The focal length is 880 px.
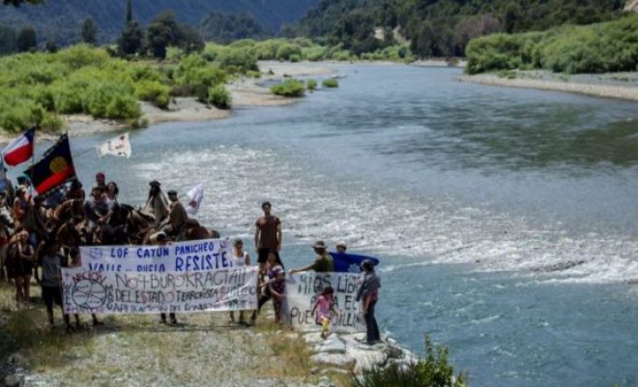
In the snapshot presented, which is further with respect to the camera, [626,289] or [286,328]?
[626,289]

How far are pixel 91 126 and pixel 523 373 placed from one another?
53.7 m

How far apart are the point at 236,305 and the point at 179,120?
56.7m

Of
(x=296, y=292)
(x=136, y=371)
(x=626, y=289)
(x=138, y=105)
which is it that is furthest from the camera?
(x=138, y=105)

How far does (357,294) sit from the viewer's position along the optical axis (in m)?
16.8

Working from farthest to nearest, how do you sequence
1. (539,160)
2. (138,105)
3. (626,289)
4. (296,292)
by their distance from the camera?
(138,105)
(539,160)
(626,289)
(296,292)

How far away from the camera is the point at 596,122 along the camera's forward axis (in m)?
63.9

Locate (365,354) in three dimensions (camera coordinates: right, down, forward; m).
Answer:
(0.86, 2.96, 16.12)

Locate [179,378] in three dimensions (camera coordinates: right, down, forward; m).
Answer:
(-2.36, 3.12, 14.81)

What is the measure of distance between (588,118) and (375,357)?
55.5 m

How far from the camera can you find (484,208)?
110ft

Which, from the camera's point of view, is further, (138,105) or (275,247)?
(138,105)

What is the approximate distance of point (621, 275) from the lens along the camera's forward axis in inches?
943

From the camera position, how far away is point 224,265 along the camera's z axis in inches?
696

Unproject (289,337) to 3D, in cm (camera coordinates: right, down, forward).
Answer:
(-58, 280, 1714)

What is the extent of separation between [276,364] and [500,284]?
9446mm

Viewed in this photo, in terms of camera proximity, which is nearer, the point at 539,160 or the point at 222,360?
the point at 222,360

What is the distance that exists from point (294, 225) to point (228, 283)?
13.3m

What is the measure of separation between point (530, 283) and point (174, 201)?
389 inches

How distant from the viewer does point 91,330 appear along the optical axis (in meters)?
17.2

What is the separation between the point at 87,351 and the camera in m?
15.9

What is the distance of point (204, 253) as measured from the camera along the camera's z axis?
17.6 m

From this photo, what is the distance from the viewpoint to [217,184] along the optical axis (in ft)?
133
